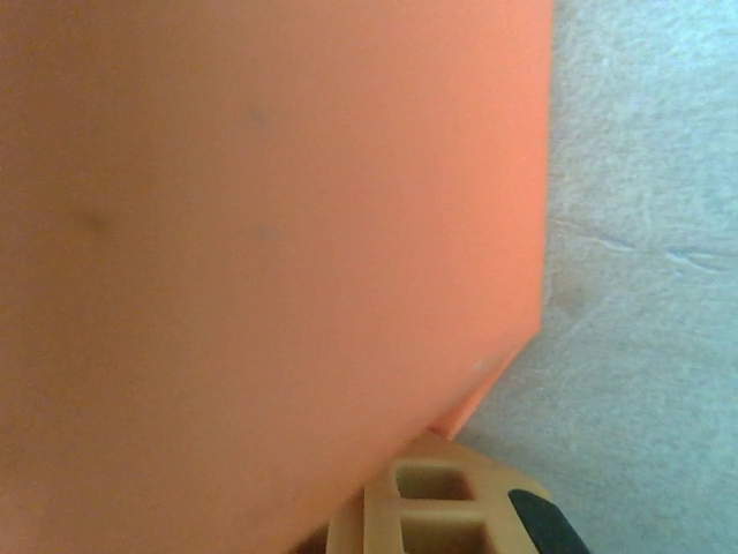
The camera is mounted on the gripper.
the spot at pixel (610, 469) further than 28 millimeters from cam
Yes

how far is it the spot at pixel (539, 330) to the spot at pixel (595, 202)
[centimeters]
That's roughly 2.1 centimeters.

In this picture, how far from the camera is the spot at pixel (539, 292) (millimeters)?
Depth: 70 millimeters.

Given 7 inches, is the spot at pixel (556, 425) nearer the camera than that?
Yes

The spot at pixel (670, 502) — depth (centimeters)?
Roughly 6.4 centimeters from the viewpoint.

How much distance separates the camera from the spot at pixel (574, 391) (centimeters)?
6.9 centimeters or so.

